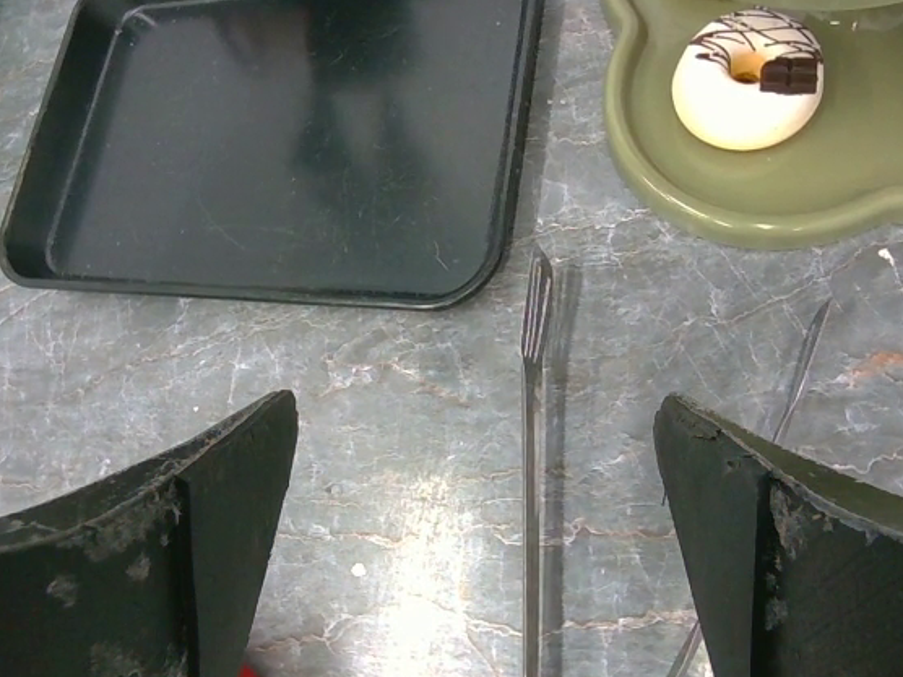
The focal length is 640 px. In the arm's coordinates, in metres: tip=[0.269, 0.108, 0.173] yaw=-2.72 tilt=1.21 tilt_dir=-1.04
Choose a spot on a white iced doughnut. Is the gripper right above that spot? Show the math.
White iced doughnut: pixel (749, 72)
Where the gripper would land: (571, 472)
Offset right in the picture ≈ 0.099 m
Offset up in the picture ≈ 0.177 m
Picture right, in the arm's axes = (cos(yaw), sin(yaw)) = (cos(-2.72), sin(-2.72)) = (-0.912, -0.409)
Picture up, in the arm's axes = (-sin(yaw), cos(yaw)) = (0.409, -0.912)
Move = offset right × picture right + offset up × picture up = 0.099 × (-0.912, -0.409) + 0.177 × (0.409, -0.912) = (-0.018, -0.202) m
New position = tip + move = (0.269, 0.108) + (-0.018, -0.202) = (0.251, -0.094) m
Length of the move = √((-0.018)² + (-0.202)²) = 0.203 m
Lined up (within 0.02 m)? 0.203 ≥ 0.02, so no
